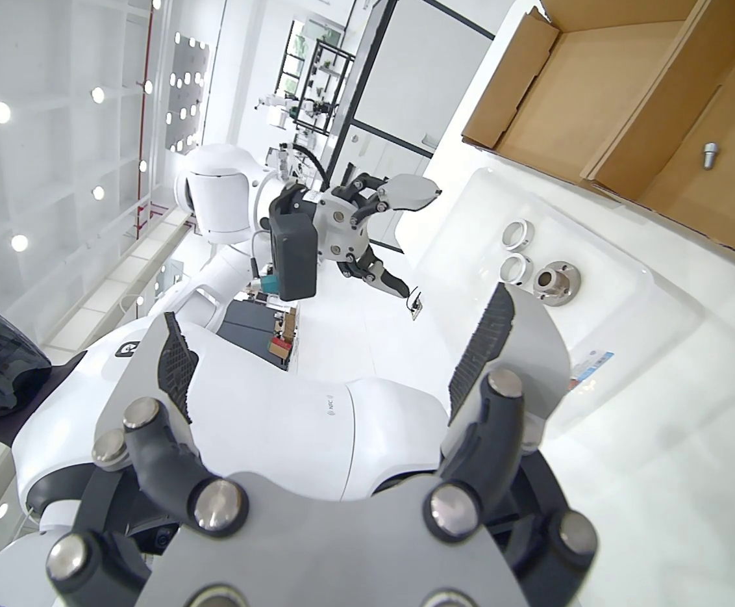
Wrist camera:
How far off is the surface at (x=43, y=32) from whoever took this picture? 126.3 in.
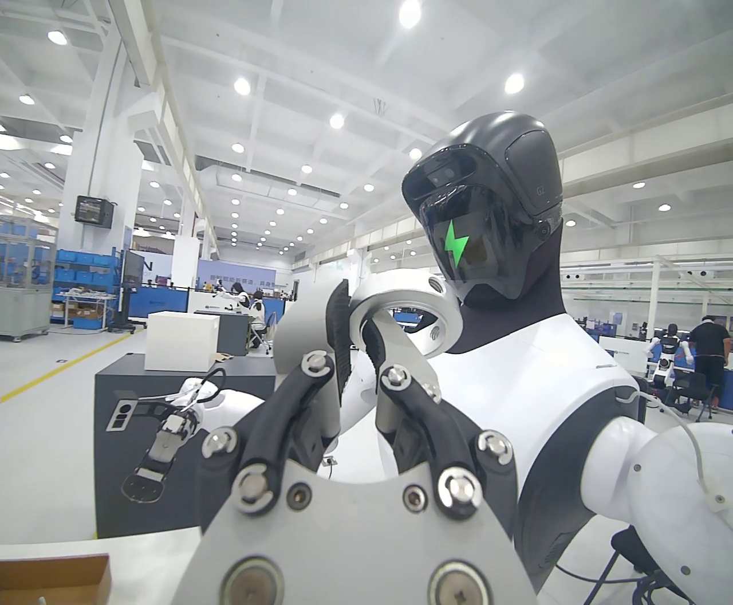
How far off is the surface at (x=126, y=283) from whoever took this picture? 205.2 in.
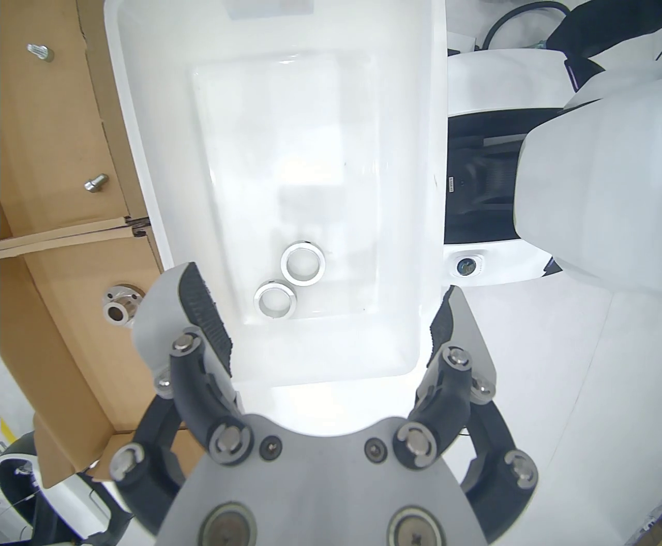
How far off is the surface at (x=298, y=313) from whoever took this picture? 11.8 in.
